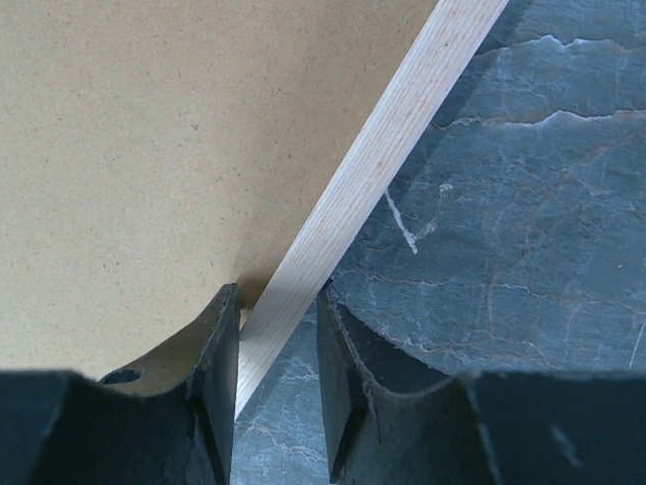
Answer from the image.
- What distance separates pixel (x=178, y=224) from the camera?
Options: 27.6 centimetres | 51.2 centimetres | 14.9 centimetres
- 14.9 centimetres
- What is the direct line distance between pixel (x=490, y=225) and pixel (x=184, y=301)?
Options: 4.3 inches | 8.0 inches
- 4.3 inches
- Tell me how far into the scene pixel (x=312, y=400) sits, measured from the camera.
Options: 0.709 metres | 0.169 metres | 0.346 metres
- 0.169 metres
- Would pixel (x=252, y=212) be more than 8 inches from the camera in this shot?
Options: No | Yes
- No
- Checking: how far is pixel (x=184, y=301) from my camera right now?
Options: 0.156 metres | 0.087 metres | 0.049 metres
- 0.156 metres
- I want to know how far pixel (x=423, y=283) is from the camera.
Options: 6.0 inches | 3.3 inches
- 6.0 inches
